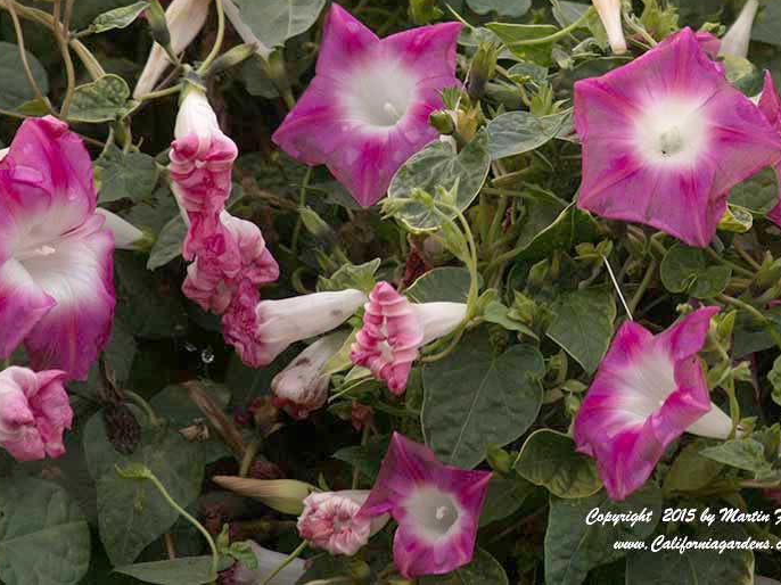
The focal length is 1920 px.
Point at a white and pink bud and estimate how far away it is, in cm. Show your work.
Position in the image: (337, 521)
Opposite edges: (297, 519), (385, 524)
Size in pixels = √((385 - 297)² + (524 - 519)²) = 88 px
Physical size ≈ 3.6 cm
Distance = focal length × physical size / size in pixels = 1920 × 3.6 / 88 = 78.5 cm
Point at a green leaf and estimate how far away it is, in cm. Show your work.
Position in the image: (140, 497)
Opposite edges: (113, 563), (162, 427)
Size in pixels = √((162 - 113)² + (563 - 427)²) = 145 px
Physical size ≈ 6.1 cm
Distance = focal length × physical size / size in pixels = 1920 × 6.1 / 145 = 80.8 cm
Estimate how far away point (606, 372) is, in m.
0.733
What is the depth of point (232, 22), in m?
0.872
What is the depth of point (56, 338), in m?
0.761
